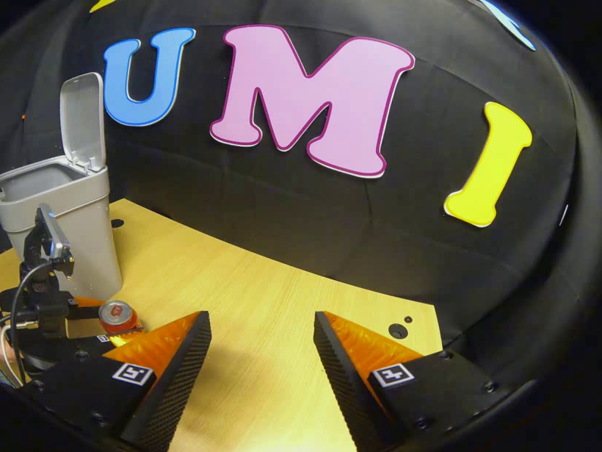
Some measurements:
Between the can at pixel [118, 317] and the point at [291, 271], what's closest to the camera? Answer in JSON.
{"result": "can at pixel [118, 317]"}

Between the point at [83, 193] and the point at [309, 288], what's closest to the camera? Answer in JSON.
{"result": "point at [83, 193]"}

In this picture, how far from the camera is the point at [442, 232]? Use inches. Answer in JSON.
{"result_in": 17.6}

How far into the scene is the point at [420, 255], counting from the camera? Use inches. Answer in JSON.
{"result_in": 19.4}

